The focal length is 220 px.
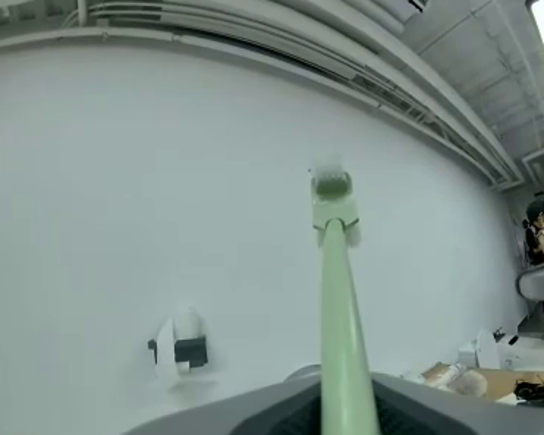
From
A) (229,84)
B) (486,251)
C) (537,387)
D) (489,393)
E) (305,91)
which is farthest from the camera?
(486,251)

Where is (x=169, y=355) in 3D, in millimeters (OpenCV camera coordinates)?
(-297, 345, 530)

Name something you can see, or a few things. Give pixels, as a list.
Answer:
- handle (351, 406)

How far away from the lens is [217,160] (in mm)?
937

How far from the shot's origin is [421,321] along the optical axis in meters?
0.94

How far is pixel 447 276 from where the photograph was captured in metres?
1.16

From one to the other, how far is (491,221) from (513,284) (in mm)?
986

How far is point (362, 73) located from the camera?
1.31 metres

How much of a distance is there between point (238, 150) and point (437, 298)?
1390 mm

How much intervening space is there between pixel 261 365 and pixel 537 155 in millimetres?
3670

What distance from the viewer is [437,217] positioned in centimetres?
135.5

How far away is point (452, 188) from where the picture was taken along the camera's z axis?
1.65m

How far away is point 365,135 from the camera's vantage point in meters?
1.36

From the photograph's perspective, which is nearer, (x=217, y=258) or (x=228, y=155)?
(x=217, y=258)

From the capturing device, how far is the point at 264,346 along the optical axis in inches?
27.62

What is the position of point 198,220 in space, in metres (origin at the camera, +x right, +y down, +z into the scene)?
(-0.259, 0.006, 0.817)

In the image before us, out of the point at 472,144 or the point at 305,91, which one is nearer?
the point at 305,91

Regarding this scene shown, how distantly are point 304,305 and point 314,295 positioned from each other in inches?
2.43
